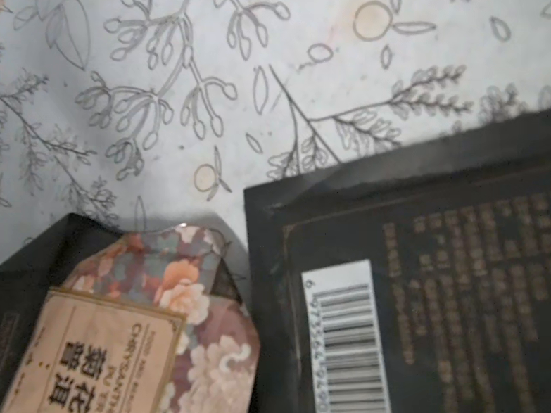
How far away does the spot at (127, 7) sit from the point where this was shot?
14.4 cm
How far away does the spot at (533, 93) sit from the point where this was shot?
9.9 cm
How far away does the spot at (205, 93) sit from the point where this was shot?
12.9 cm
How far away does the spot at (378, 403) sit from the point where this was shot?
9.4 cm
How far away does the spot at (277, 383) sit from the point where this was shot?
10.3 cm
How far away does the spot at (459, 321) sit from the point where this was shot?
9.1 cm
